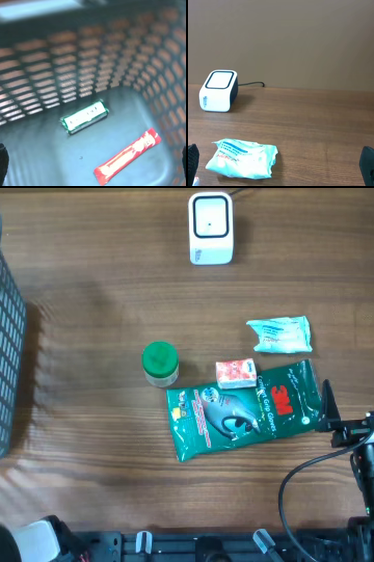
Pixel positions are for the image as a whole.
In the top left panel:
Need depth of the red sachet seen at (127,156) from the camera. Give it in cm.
approx. 33.7 cm
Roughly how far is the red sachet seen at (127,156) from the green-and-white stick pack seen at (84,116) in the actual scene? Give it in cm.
approx. 11.6 cm
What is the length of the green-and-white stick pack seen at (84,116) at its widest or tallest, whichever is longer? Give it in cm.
approx. 9.3 cm
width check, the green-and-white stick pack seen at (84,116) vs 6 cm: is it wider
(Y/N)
N
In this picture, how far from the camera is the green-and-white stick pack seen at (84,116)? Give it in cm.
approx. 34.2 cm
